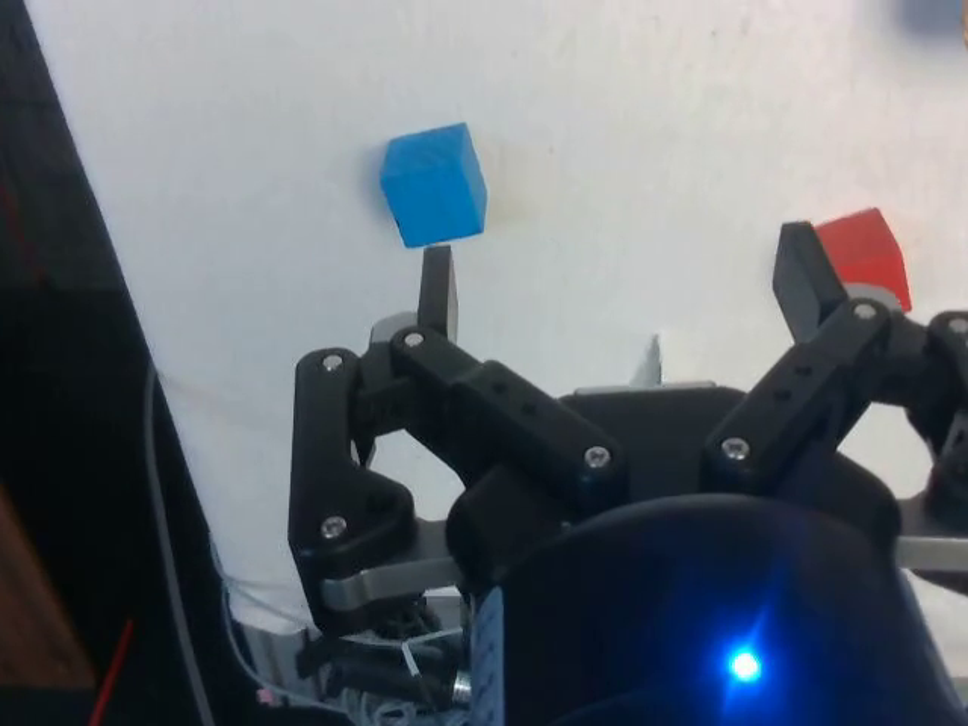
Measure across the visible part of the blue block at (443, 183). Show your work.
Actual span ~ 6.0 cm
Opposite edges: (387, 198), (481, 174)
Apparent span = sqrt((481 - 387)**2 + (198 - 174)**2) = 97 px
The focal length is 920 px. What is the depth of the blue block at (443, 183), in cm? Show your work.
Distance from the camera = focal length * actual span / apparent span = 920 * 6.0 / 97 = 56.9 cm
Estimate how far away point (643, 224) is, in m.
0.593
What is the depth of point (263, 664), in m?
0.963
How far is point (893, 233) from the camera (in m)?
0.588
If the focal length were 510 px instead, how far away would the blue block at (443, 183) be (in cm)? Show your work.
Distance from the camera = focal length * actual span / apparent span = 510 * 6.0 / 97 = 31.5 cm
